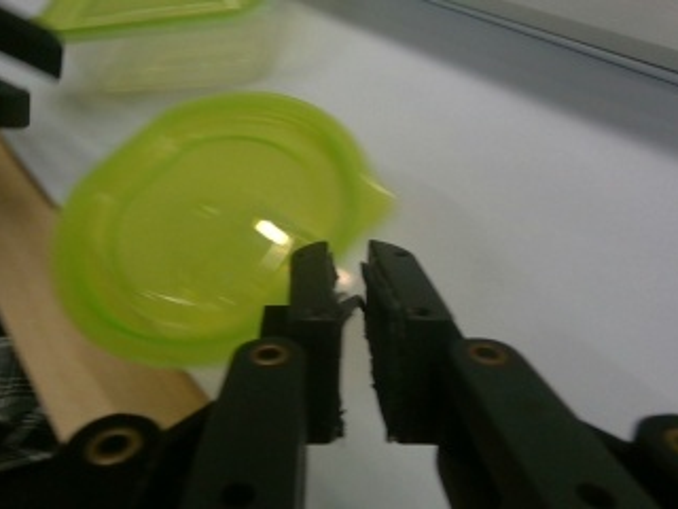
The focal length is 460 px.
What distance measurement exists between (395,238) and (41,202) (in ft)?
0.689

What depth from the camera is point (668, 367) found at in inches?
6.41

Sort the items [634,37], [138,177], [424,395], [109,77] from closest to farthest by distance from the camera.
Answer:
[424,395]
[138,177]
[634,37]
[109,77]

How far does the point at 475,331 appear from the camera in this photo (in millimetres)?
179

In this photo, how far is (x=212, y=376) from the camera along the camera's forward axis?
187 mm

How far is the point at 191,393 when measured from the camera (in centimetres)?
18.5

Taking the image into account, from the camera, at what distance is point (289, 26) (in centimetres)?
30.4

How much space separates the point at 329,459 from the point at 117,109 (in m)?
0.249

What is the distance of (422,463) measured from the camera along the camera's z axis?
157 millimetres

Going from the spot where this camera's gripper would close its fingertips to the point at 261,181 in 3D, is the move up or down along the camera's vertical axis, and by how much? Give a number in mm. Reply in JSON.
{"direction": "up", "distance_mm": 33}

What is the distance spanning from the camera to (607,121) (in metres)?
0.222

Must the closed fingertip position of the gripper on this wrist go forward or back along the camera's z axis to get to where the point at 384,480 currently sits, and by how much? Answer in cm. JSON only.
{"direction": "forward", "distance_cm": 4.4}

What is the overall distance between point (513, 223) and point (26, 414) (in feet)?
0.997

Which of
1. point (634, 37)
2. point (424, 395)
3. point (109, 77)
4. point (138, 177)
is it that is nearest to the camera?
point (424, 395)

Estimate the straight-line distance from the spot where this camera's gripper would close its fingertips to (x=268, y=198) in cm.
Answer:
6.3

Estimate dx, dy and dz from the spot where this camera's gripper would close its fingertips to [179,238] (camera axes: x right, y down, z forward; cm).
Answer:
(-5.7, -1.2, 4.5)

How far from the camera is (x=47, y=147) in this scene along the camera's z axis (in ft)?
0.908

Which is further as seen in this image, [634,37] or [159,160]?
[634,37]

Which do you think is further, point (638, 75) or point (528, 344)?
point (638, 75)

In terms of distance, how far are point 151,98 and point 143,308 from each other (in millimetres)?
191

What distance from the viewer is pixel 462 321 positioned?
0.596 ft

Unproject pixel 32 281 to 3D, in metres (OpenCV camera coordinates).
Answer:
(-0.166, 0.014, 0.238)

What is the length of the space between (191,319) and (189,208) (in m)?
0.045

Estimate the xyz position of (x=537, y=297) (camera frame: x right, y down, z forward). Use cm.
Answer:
(7.6, 1.7, 18.2)

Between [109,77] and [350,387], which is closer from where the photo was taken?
[350,387]

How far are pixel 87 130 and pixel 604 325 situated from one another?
11.59 inches

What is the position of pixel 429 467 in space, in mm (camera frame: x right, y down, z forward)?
(30, 71, 156)
